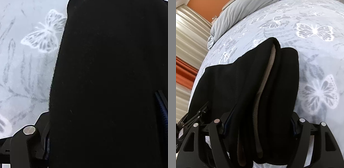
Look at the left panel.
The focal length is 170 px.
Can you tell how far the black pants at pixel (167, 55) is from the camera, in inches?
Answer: ~4.9 inches
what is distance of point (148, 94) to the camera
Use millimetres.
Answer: ~92 millimetres
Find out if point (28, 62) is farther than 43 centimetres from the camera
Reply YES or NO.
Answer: NO
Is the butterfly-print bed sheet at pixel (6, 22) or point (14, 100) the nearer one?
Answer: point (14, 100)
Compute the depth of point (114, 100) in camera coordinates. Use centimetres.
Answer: ~8.3 centimetres
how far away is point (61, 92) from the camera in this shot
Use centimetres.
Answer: ~9.0 centimetres
